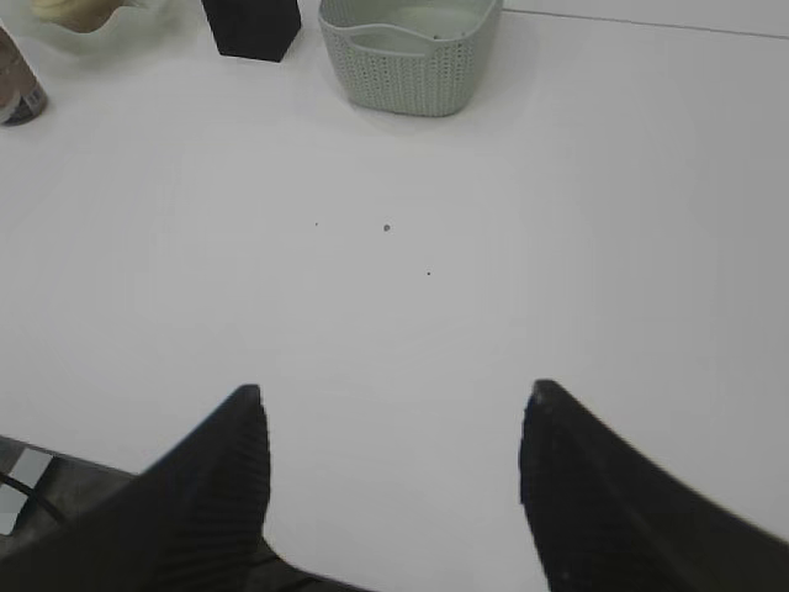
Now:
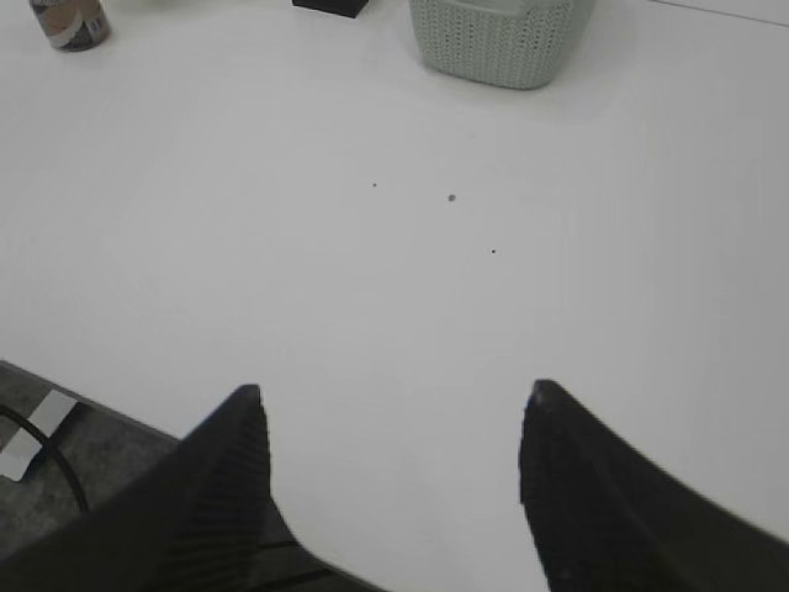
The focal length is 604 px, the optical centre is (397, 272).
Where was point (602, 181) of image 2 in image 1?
[517, 196]
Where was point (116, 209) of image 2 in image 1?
[78, 274]
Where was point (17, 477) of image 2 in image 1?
[8, 531]
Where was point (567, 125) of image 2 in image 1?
[483, 146]
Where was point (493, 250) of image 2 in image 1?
[428, 271]
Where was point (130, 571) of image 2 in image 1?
on the gripper
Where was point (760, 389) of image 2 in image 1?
[662, 366]
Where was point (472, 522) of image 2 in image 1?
[430, 516]
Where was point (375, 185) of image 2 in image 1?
[316, 223]
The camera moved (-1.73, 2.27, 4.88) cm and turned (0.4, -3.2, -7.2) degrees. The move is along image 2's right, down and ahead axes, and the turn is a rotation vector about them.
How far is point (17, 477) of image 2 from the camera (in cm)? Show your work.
Same point in image 1: (8, 531)
Lens distortion: small
Without the rotation = (8, 531) rotated by (-0.4, 3.2, 7.2) degrees = (25, 480)
Shift in x = 25 - 17 = 8 px, too small to triangulate
Depth by eye ≈ 107.3 cm
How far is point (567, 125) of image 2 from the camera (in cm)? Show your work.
Same point in image 1: (483, 146)
Lens distortion: small
Without the rotation = (483, 146) rotated by (-0.4, 3.2, 7.2) degrees = (533, 163)
Shift in y = 163 - 125 = 38 px
Pixels from centre = 163 - 272 = -109 px
Depth = (focal length × move down - pixels from centre × move ahead) / shift = (604 × 2.27 - (-109) × 4.88) / 38 = (1371.08 - (-531.92)) / 38 = 1903 / 38 = 50.1 cm
